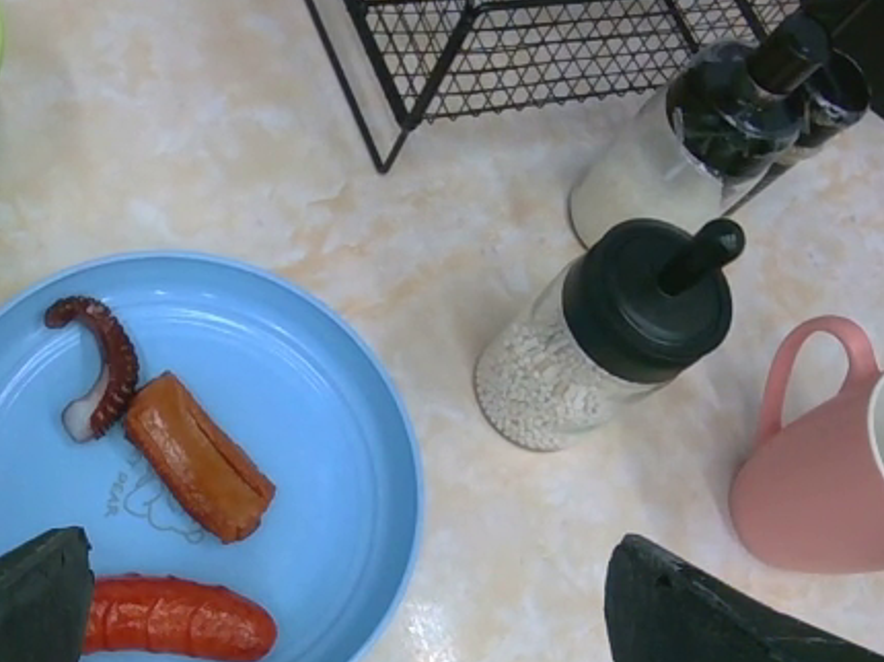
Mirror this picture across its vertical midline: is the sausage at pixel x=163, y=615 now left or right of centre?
right
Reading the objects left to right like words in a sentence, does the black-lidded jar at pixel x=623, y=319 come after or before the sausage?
after
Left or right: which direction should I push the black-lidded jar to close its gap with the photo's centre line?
left
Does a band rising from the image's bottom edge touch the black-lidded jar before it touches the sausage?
no
